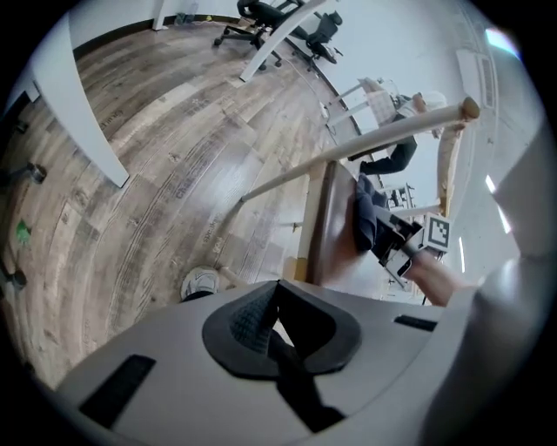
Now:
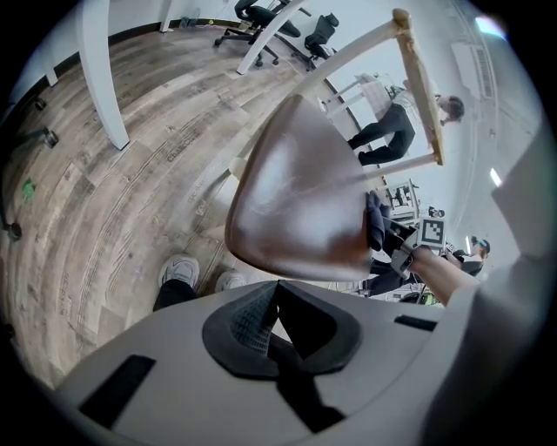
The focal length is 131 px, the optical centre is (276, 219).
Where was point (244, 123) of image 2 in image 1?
[253, 143]
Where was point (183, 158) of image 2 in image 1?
[193, 192]
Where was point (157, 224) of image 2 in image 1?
[175, 267]
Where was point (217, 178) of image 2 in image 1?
[230, 211]
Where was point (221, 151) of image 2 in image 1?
[231, 180]
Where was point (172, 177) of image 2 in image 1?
[184, 216]
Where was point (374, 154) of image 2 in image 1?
[376, 166]
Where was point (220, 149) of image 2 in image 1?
[230, 178]
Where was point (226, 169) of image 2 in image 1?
[239, 200]
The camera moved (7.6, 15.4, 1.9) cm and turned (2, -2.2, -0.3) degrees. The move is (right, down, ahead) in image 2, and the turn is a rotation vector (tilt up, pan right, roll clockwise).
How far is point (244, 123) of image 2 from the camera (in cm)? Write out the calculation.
Same point in image 1: (253, 143)
Lens distortion: too large to triangulate
Depth by eye ≈ 60.7 cm
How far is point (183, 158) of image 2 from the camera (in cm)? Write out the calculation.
Same point in image 1: (193, 192)
Lens distortion: too large to triangulate
Depth by eye ≈ 41.7 cm
